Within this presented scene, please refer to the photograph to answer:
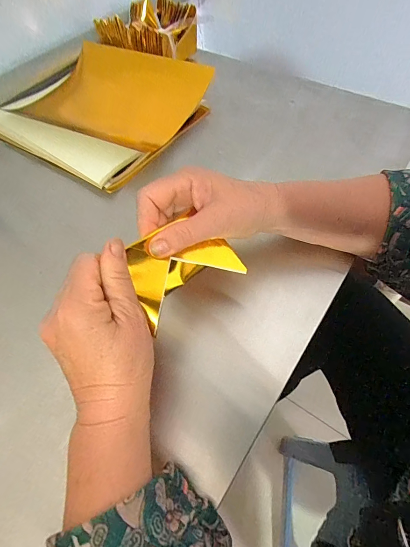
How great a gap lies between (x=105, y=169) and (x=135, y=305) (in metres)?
0.230

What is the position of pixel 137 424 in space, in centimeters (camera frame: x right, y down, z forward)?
(-4.4, 9.9, 20.8)

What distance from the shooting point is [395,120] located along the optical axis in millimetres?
439

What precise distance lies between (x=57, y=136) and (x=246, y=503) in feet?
2.954

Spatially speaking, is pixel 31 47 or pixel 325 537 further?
pixel 31 47

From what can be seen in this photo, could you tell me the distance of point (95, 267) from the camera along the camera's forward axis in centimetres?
22.2

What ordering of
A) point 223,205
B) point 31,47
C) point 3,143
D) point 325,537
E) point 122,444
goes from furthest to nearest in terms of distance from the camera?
point 31,47, point 3,143, point 325,537, point 223,205, point 122,444

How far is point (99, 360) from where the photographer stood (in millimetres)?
202

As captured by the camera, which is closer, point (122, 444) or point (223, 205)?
point (122, 444)

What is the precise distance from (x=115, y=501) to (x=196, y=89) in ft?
1.582

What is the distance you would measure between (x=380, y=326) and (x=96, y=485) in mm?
449

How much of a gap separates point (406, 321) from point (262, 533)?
65.1cm

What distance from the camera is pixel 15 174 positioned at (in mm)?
445

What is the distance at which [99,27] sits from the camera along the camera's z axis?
518mm

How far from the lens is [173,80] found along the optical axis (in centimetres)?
44.6

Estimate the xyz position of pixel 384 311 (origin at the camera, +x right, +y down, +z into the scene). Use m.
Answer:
(0.276, 0.058, 0.477)

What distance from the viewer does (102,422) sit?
202 mm

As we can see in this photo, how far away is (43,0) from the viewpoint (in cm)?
50.9

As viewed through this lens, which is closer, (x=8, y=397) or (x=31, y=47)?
(x=8, y=397)

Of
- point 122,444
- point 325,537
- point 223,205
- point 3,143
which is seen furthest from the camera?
point 3,143

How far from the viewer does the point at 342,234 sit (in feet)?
0.976

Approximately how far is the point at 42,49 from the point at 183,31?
0.800ft

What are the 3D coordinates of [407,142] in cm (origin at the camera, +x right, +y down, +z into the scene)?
(27.4, -17.8, 41.5)
